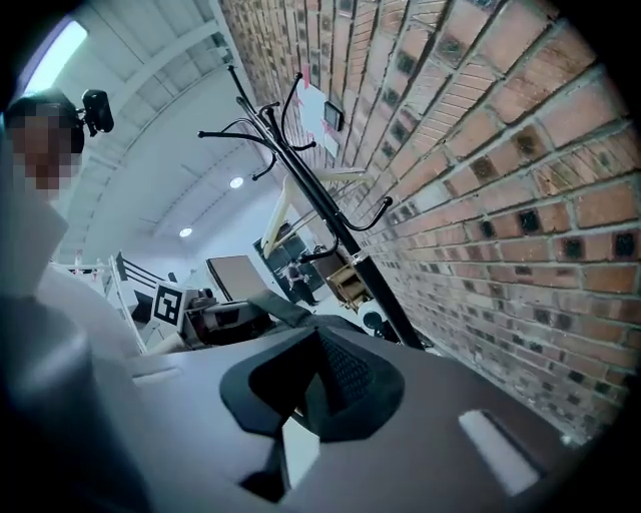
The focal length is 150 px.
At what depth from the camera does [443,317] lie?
60.2cm

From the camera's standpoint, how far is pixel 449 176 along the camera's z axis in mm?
251

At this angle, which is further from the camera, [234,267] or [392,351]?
[234,267]

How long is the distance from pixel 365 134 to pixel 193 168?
591.9cm

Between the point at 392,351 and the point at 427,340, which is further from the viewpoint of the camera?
the point at 427,340

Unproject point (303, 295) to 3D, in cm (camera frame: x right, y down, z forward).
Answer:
(-46.0, 108.6, 398.0)

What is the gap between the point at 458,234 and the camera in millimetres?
318

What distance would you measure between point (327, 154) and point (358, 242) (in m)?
0.736

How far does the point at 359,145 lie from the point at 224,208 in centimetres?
646.9

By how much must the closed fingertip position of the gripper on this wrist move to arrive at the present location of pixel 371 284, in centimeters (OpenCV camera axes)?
(13.5, 2.2, 26.6)

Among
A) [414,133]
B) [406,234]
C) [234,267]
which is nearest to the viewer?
[414,133]

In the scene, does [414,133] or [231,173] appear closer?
[414,133]

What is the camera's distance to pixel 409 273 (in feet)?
2.348

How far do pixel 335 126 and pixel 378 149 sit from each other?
20.6 centimetres

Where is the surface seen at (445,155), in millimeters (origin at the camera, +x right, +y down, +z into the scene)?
(257, -205, 228)

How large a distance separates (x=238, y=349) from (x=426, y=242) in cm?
57.9

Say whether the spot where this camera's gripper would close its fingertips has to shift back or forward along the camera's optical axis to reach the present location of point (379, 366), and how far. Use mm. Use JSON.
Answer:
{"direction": "back", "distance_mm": 46}

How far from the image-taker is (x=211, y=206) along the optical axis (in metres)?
5.255

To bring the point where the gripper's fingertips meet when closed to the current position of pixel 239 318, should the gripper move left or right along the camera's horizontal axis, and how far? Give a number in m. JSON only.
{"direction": "left", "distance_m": 0.123}

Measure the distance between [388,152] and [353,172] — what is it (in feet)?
0.456

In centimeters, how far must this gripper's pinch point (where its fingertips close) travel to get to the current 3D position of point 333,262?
239.1

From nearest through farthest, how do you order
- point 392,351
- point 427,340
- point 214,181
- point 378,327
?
point 392,351 < point 427,340 < point 378,327 < point 214,181

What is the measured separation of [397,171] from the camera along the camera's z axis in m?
0.390

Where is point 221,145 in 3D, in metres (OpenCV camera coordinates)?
(-3.197, -3.514, 3.741)

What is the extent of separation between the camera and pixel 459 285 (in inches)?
15.86

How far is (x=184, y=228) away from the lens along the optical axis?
5.050m

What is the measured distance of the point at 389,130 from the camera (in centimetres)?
30.7
